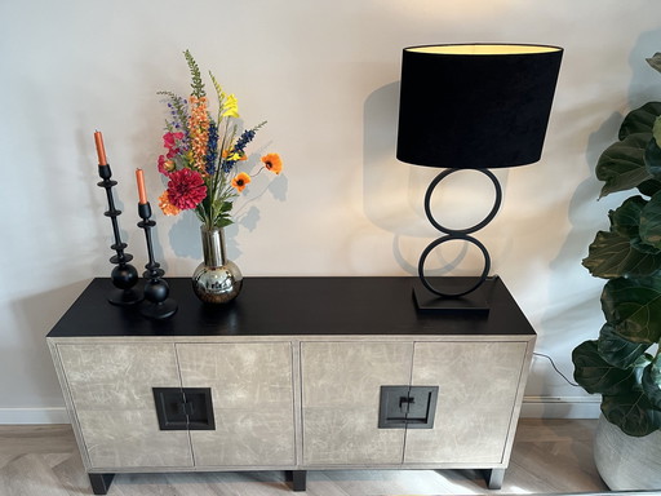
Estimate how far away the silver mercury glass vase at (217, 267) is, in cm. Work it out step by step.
Edge pixels: (223, 228), (213, 304)
Physical size ≈ 24.9 cm
Apparent size = √((223 - 213)² + (304 - 228)²) = 77 px
Focal length ≈ 490 px
Distance from the camera = focal length × physical size / apparent size = 490 × 24.9 / 77 = 158.5 cm
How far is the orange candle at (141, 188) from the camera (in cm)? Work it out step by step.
Edge pixels: (139, 169), (143, 204)
Physical size ≈ 10.8 cm
Apparent size = √((143 - 139)² + (204 - 169)²) = 35 px
Distance from the camera = focal length × physical size / apparent size = 490 × 10.8 / 35 = 151.2 cm
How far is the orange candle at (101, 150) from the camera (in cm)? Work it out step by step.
Edge pixels: (97, 131), (103, 165)
Physical size ≈ 10.6 cm
Apparent size = √((103 - 97)² + (165 - 131)²) = 35 px
Distance from the camera = focal length × physical size / apparent size = 490 × 10.6 / 35 = 148.4 cm
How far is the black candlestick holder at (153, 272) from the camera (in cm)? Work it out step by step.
Edge pixels: (139, 204), (169, 318)
Physical size ≈ 38.3 cm
Apparent size = √((169 - 139)² + (318 - 204)²) = 118 px
Distance from the camera = focal length × physical size / apparent size = 490 × 38.3 / 118 = 159.0 cm
